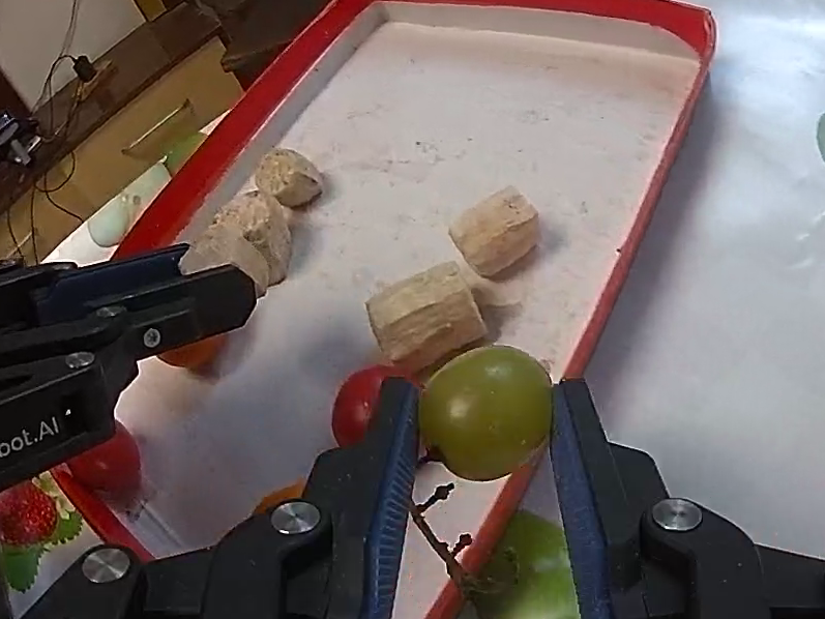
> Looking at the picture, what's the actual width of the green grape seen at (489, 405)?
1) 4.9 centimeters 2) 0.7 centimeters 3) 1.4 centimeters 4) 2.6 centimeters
4) 2.6 centimeters
